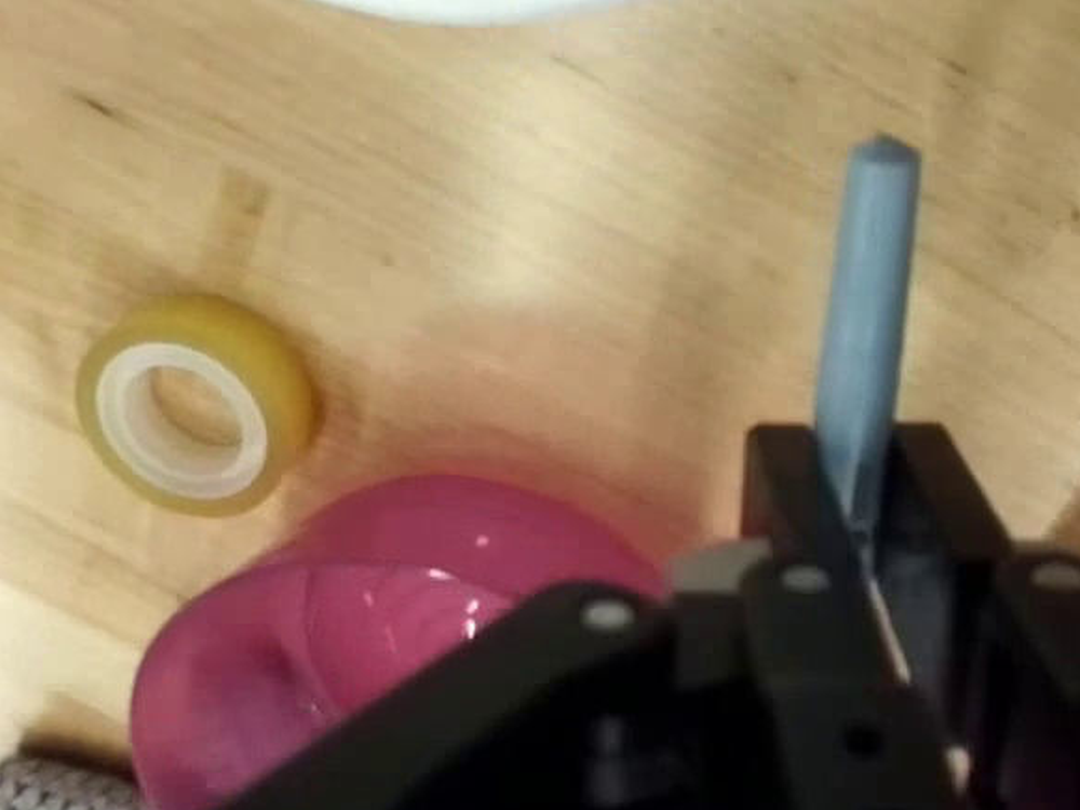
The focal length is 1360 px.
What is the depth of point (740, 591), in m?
0.126
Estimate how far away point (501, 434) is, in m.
0.270
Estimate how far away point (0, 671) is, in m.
0.339
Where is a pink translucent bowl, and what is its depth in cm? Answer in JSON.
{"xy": [479, 522], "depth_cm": 25.6}
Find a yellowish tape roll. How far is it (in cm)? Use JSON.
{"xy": [263, 375], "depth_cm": 26.5}
